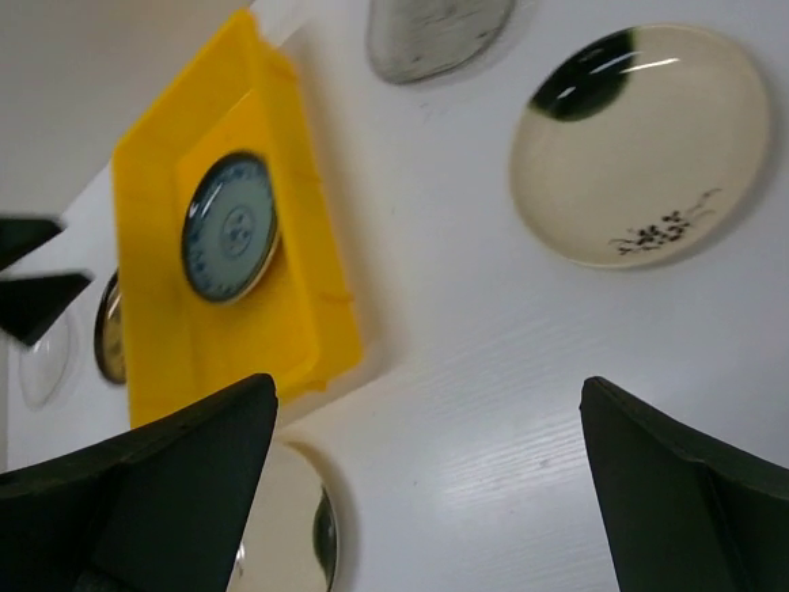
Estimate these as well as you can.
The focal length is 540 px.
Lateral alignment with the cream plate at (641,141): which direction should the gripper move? right
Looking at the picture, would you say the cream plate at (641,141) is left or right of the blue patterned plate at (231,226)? right
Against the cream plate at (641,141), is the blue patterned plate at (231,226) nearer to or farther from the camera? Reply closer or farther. farther
